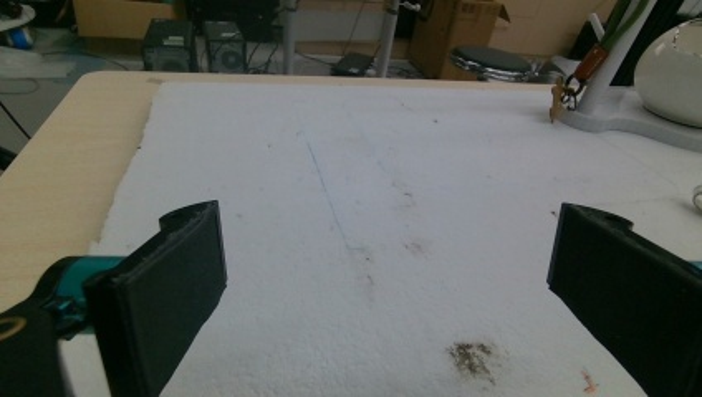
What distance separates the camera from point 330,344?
0.554 feet

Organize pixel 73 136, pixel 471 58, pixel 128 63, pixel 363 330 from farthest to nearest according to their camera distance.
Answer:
pixel 128 63 > pixel 471 58 > pixel 73 136 > pixel 363 330

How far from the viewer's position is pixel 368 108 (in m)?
0.385

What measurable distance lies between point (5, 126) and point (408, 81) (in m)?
1.682

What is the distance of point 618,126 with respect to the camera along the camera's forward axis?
16.80 inches

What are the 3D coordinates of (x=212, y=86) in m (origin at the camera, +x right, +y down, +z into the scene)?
(-0.147, -0.118, 0.379)

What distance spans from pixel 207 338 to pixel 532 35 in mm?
3117

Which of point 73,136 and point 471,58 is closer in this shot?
point 73,136

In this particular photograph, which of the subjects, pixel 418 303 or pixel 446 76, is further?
pixel 446 76

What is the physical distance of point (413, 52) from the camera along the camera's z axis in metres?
2.559

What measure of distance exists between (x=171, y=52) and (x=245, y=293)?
1399 mm

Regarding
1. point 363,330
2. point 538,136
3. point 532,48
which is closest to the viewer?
point 363,330

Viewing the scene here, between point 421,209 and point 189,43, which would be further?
point 189,43

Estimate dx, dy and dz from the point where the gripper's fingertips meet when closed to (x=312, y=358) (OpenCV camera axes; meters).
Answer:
(-0.027, 0.065, 0.049)

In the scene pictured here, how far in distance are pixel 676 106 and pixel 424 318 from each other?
45.2 centimetres

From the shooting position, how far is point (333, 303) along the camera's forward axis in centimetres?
18.7

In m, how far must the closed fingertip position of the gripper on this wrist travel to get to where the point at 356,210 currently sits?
0.135

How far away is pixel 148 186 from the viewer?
240 millimetres

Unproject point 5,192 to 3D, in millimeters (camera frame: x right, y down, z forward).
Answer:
(-237, -4, 245)

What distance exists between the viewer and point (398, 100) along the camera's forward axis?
415mm

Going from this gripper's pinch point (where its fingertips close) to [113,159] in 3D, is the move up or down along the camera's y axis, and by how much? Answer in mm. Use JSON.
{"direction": "up", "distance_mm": 39}

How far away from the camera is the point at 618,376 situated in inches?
6.88

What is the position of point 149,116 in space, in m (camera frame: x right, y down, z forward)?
(-0.176, -0.072, 0.313)

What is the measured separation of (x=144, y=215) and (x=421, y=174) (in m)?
0.202

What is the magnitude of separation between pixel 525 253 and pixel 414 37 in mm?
2606

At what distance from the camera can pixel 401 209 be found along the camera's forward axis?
256 mm

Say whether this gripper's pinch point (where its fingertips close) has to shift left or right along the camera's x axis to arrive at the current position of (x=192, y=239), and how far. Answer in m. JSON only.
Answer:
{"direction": "left", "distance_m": 0.042}
